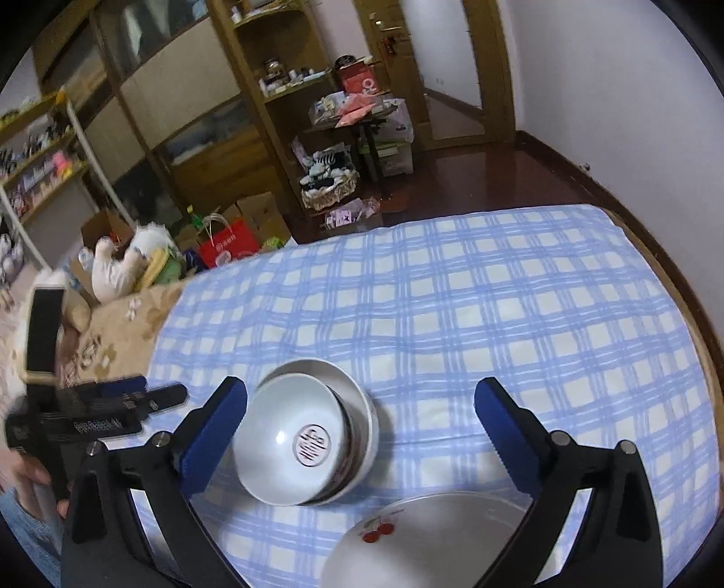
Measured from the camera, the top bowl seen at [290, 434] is 24.2cm away.
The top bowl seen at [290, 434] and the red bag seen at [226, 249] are 97.7cm apart.
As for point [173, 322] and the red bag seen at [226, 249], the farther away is the red bag seen at [226, 249].
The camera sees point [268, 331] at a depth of 36.3cm.
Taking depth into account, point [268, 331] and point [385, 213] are 106.5cm apart.
